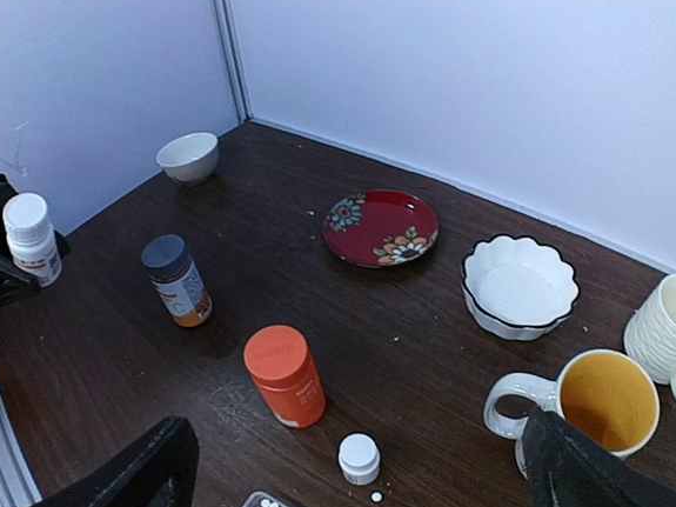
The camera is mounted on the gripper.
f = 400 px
Along the image's horizontal, which way should someone push the ribbed white mug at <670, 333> to move it toward the ribbed white cap at <25, 212>, left or right? Return JSON.
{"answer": "left"}
Is it correct to say that the ribbed white cap at <25, 212> sits nearer to the camera than the ribbed white mug? Return JSON.
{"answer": "yes"}
Which direction, left or right, do you sweep the ribbed white mug to get it closer to the gripper, as the camera sees it? Return JSON.
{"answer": "left"}
If a gradient fades the image to black at its bottom edge, which of the ribbed white mug or the ribbed white cap at <25, 212> would be dimmed more? Return JSON.
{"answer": "the ribbed white mug"}
If the lens is focused on the ribbed white mug, should I tell the photographer to turn the focus nearer or farther to sharpen the ribbed white cap at <25, 212>? Return JSON.
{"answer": "nearer"}
